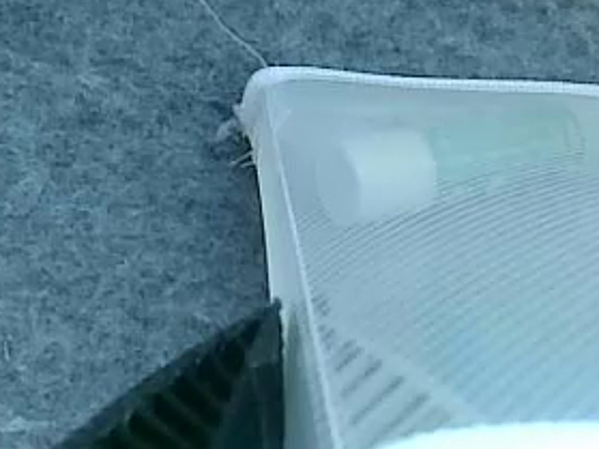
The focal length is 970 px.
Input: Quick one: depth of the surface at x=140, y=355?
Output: Its depth is about 286 mm.
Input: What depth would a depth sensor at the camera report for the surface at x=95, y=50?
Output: The surface at x=95, y=50 sits about 292 mm away.
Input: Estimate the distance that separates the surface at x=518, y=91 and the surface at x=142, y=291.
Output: About 128 mm, straight-line.
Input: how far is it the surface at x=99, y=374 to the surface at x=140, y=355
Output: 13 mm
